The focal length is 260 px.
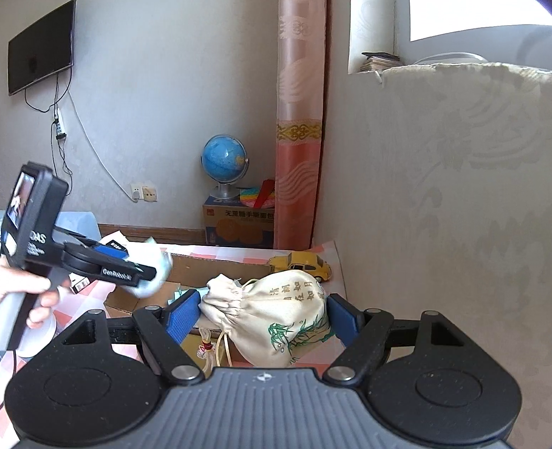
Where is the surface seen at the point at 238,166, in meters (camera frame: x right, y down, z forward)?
(-0.160, -0.248, 1.105)

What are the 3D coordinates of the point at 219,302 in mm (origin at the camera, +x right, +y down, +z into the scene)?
(-29, 40, 130)

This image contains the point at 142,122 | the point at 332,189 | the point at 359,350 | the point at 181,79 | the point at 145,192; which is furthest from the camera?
the point at 145,192

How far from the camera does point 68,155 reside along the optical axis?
123.9 cm

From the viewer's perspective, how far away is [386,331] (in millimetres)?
75

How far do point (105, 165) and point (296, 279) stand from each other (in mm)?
1574

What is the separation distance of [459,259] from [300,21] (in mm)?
787

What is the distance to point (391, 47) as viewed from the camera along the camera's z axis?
431 mm

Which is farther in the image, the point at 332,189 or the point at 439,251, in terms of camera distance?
the point at 332,189

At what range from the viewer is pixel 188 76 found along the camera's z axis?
1.066 metres

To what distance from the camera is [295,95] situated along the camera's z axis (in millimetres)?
735

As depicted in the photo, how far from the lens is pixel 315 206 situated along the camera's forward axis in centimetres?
96.7

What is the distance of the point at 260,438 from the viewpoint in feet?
0.120

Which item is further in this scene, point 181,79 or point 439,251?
point 181,79

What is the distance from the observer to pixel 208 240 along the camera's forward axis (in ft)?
4.019

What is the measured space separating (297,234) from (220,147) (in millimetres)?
482

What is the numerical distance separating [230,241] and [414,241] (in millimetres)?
1049

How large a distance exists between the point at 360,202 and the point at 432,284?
0.242m

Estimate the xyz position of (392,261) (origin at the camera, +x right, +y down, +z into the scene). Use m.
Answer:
(0.128, 0.040, 0.269)

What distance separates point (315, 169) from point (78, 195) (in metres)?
1.523

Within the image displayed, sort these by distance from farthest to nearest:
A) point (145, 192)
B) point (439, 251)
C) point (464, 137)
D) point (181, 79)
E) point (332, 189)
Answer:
point (145, 192)
point (181, 79)
point (332, 189)
point (439, 251)
point (464, 137)

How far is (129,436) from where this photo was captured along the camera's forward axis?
32mm
